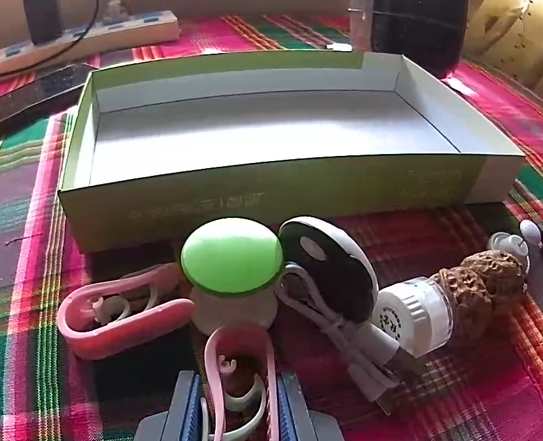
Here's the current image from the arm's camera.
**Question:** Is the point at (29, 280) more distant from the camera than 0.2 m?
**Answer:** nope

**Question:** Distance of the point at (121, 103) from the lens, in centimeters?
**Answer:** about 26.0 cm

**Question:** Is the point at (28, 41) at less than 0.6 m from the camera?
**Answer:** yep

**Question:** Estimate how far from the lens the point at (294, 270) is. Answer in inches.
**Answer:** about 5.0 in

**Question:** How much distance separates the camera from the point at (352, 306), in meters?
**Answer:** about 0.122 m

